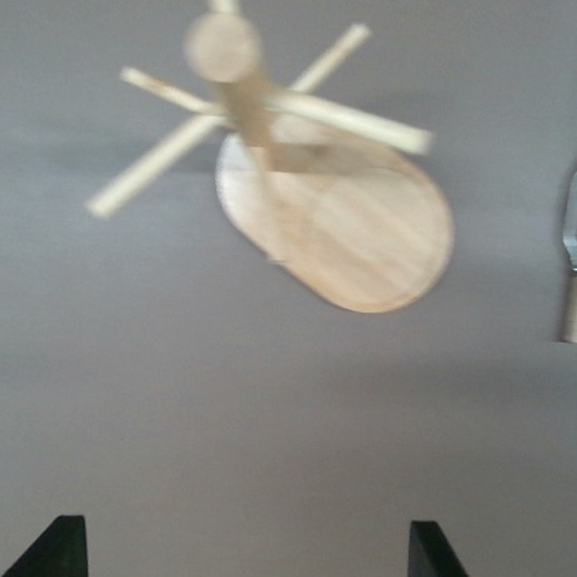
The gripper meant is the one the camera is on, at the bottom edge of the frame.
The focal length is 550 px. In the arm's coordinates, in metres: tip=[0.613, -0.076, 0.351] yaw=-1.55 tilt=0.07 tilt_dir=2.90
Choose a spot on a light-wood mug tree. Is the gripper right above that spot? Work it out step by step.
Light-wood mug tree: pixel (314, 184)
Where the gripper would land: (279, 350)
Error right in the picture ≈ 0.035 m
Error up in the picture ≈ 0.148 m
Picture right, in the arm's axes = (cos(yaw), sin(yaw)) = (cos(-1.55), sin(-1.55)) = (0.021, -1.000)
Picture up, in the arm's axes = (-sin(yaw), cos(yaw)) = (1.000, 0.021)
Move = error right × picture right + error up × picture up = 0.035 × (0.021, -1.000) + 0.148 × (1.000, 0.021) = (0.149, -0.032) m
Target = tip + move = (0.613, -0.076) + (0.149, -0.032) = (0.762, -0.108) m
Distance to move = √(0.149² + (-0.032)²) = 0.152 m
Lined up (within 0.02 m)? 0.152 ≥ 0.02, so no
